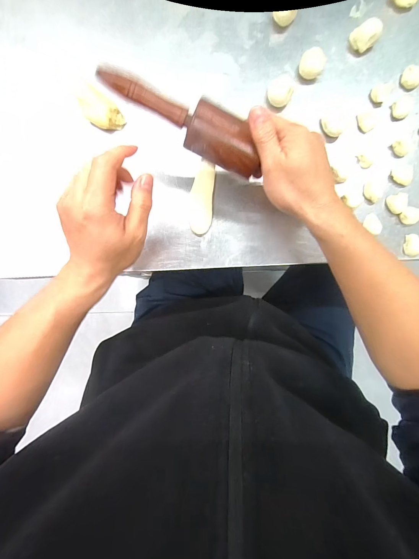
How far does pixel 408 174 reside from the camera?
39.2 centimetres

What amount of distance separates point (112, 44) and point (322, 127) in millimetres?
339

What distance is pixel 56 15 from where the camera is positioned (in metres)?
0.422

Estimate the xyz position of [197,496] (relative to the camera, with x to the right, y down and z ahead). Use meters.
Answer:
(-0.007, 0.124, 0.155)

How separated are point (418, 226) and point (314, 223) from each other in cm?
21.8

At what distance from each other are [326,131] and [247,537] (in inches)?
17.76

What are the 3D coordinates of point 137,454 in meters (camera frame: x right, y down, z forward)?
(-0.048, 0.118, 0.184)

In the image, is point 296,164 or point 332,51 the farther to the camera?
point 332,51

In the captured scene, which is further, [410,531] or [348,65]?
[348,65]

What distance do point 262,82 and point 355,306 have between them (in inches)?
13.67

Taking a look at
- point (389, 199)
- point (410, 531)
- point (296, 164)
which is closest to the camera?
point (410, 531)

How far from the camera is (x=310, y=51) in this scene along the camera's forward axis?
387 mm

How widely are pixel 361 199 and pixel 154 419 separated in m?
0.389

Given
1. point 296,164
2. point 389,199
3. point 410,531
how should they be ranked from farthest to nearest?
point 389,199 → point 296,164 → point 410,531

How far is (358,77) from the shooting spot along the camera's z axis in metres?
0.403

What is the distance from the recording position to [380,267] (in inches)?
10.80

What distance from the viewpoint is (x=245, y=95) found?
403 millimetres

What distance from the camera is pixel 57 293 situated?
0.964 ft

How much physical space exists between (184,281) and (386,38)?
1.571 ft

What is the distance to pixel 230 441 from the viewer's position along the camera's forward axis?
180 mm

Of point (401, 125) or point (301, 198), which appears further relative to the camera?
point (401, 125)

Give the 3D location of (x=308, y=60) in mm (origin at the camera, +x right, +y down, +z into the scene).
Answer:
(141, -312, 388)

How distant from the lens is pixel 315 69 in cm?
39.2
